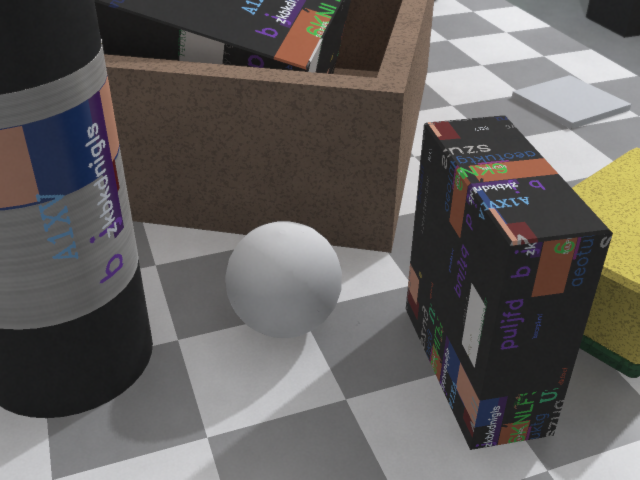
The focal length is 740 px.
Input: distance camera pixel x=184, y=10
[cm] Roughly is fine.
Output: It's roughly 31 cm from the lens.
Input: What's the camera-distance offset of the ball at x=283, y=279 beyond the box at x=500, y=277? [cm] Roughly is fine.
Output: Close to 5 cm.
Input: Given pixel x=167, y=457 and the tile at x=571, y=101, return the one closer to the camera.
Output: Pixel x=167, y=457 is the nearer one.
